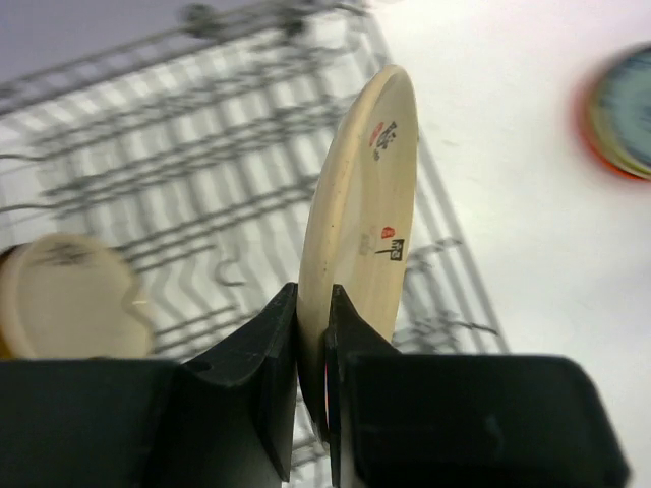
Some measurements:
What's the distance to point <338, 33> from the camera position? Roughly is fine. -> 46 cm
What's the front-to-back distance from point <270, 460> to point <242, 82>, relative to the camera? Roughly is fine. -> 37 cm
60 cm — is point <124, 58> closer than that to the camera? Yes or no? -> Yes
